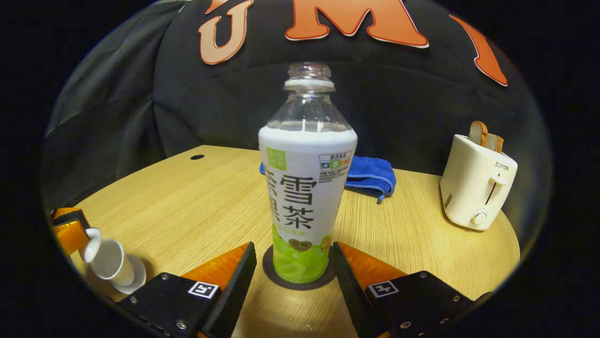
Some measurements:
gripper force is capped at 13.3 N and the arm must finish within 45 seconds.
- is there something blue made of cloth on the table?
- yes, there's a blue cloth lying on the table.
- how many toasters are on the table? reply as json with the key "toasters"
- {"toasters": 1}
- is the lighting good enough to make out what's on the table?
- yes, the table is lit well enough to see things clearly, though the corners of the image are black.
- I need the actual distance from the spot at pixel (366, 141) to the dark round coaster at (268, 267), not the on-screen one. Roughly is fine.
- About 16 in.
- how far away is the spot at pixel (222, 248) from the spot at pixel (353, 119)
Roughly is fine.
- About 17 in.
- Which one is more in the foreground, the spot at pixel (353, 119) or the dark round coaster at (268, 267)?
- The dark round coaster at (268, 267).
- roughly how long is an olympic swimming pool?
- 50 metres
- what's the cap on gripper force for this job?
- 13.3 N
